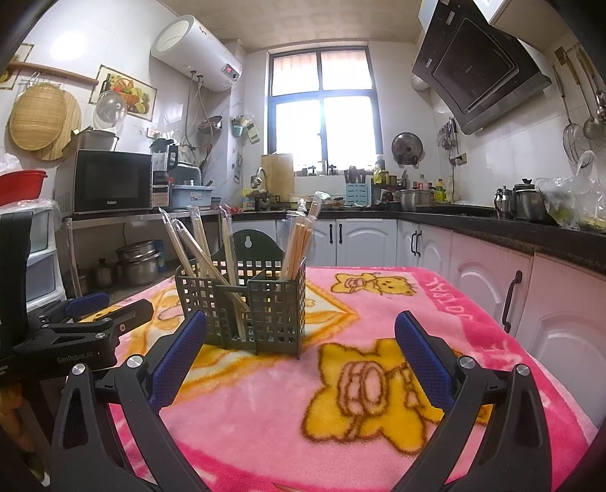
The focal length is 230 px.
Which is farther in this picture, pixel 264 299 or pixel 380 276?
pixel 380 276

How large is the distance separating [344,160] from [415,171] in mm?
671

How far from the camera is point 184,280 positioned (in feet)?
0.945

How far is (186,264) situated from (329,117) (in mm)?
2227

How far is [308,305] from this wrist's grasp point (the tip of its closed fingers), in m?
0.329

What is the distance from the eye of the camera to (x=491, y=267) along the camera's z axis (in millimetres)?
398

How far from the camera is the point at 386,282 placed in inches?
22.25

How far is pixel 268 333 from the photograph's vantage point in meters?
0.284

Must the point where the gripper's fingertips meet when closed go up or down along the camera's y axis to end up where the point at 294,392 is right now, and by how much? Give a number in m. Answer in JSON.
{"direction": "down", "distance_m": 0.117}

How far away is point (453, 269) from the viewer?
2.012 feet

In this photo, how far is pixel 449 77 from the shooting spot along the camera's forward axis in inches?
33.86

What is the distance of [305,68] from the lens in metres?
2.015

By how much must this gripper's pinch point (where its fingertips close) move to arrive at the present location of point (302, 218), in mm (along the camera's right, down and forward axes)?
(0, -65, 91)

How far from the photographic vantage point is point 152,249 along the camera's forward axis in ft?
3.303

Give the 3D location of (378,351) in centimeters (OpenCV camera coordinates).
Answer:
(10.3, 13.7, 27.5)

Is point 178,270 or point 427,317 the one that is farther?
point 427,317

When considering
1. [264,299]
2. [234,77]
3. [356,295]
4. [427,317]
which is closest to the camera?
[264,299]

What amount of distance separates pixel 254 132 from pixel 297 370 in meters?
2.254

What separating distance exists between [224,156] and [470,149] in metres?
1.963

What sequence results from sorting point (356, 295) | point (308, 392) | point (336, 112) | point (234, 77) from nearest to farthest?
point (308, 392) < point (356, 295) < point (234, 77) < point (336, 112)

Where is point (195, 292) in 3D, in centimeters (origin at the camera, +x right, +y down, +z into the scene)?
(-14.4, 6.0, 29.1)

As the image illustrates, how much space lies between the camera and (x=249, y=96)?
2.013m

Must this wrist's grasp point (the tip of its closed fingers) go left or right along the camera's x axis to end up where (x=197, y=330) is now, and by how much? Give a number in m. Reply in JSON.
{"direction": "left", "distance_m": 0.049}

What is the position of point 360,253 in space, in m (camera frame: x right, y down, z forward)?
(0.390, 0.029, 1.501)

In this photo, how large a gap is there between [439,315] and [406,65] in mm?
2562

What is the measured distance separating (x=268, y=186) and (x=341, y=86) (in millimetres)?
1330

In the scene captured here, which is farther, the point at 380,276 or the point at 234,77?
the point at 234,77
